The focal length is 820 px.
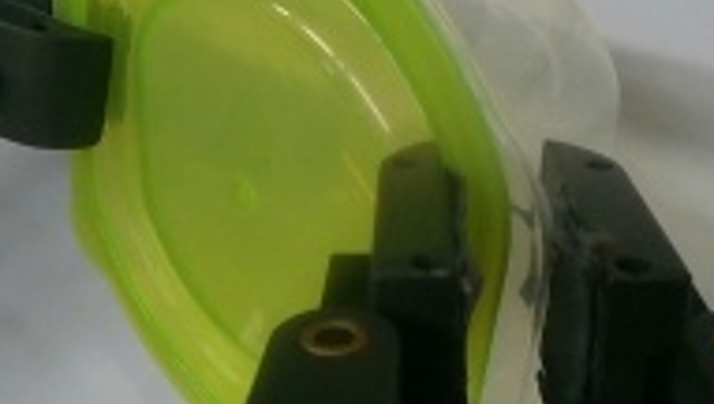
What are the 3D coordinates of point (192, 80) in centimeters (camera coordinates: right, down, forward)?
(-2.9, -2.2, 14.6)

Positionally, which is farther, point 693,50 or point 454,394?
point 693,50

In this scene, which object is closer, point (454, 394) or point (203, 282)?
point (454, 394)

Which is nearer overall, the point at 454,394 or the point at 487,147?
the point at 454,394

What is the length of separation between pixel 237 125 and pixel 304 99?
20mm

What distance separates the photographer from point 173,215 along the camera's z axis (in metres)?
0.163

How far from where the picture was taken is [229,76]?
13.7 centimetres

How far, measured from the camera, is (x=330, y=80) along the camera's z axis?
0.118 meters

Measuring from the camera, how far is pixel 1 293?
0.263 meters

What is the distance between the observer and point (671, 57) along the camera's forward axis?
0.189m

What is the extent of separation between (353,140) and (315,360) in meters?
0.057

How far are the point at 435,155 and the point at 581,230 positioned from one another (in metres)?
0.025

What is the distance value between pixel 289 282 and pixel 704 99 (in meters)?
0.105

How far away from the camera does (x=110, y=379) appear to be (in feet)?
0.739

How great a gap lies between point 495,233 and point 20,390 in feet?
0.615

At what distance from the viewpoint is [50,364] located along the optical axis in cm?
23.9

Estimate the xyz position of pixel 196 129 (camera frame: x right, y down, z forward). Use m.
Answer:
(-0.029, -0.013, 0.150)

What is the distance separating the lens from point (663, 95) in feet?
0.609

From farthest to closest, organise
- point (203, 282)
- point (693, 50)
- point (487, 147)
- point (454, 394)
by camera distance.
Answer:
point (693, 50), point (203, 282), point (487, 147), point (454, 394)

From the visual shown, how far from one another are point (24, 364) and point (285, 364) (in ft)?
0.653

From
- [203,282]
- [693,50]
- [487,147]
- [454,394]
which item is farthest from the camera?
[693,50]

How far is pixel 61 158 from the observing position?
278 millimetres

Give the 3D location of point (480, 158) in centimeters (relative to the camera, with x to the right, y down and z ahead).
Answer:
(1.5, -0.5, 9.9)
